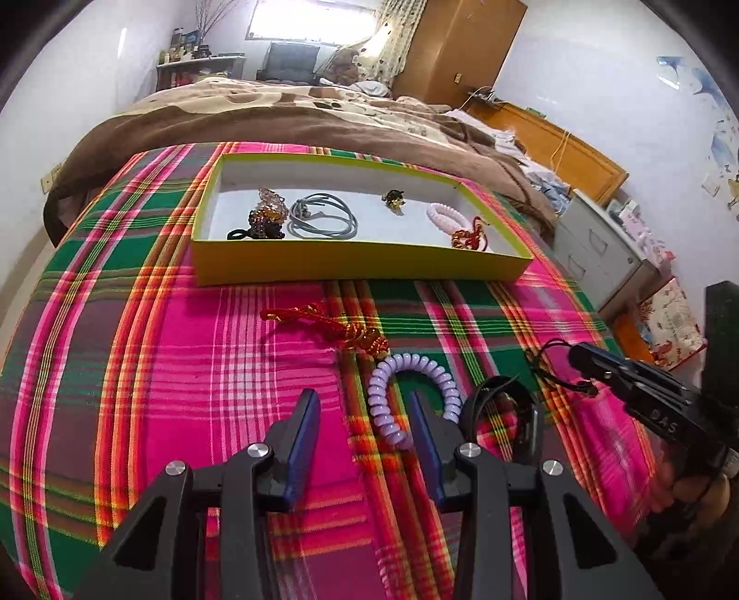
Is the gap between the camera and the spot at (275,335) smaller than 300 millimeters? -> Yes
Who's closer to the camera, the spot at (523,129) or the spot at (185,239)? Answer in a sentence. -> The spot at (185,239) is closer.
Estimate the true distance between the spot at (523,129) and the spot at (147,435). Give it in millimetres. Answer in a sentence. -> It comes to 2141 millimeters.
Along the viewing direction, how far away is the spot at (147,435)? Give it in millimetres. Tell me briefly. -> 92 millimeters, roughly.
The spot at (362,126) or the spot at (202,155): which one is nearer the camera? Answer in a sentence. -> The spot at (202,155) is nearer.
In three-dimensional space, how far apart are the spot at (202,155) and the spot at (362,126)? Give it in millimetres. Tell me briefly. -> About 655 millimeters.
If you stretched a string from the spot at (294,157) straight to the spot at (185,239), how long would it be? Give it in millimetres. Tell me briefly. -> 136 millimeters
